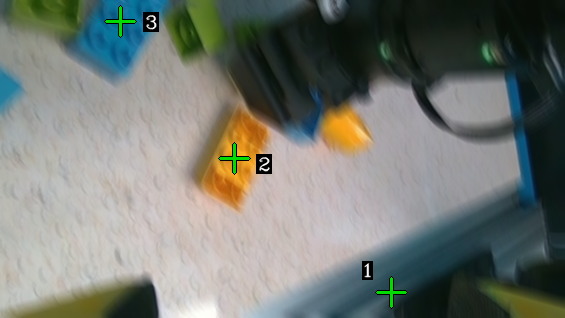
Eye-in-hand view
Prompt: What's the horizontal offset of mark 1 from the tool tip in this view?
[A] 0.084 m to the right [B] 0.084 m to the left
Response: A

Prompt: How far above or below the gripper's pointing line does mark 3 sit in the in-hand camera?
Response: 0.018 m up

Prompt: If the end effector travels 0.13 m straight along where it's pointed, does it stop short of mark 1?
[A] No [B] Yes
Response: B

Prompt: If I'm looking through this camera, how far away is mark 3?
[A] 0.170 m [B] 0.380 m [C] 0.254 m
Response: C

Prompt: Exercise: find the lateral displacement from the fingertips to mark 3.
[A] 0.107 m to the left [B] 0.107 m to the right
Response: A

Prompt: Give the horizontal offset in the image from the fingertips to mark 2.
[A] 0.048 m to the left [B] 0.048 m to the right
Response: A

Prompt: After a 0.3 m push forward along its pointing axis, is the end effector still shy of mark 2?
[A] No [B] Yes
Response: A

